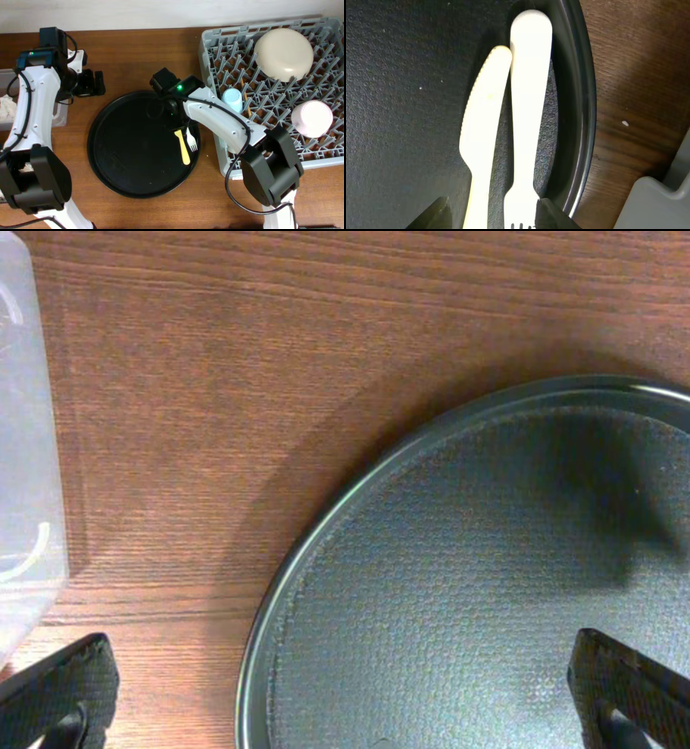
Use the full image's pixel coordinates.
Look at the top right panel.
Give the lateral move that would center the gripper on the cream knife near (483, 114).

0.2 inches left

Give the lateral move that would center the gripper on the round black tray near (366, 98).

3.0 inches left

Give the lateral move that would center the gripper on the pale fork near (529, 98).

0.8 inches right

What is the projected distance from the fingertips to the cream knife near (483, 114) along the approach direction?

Approximately 2.4 inches

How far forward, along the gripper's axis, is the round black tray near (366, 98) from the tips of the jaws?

Approximately 2.6 inches

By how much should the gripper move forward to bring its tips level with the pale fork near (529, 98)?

Approximately 2.3 inches

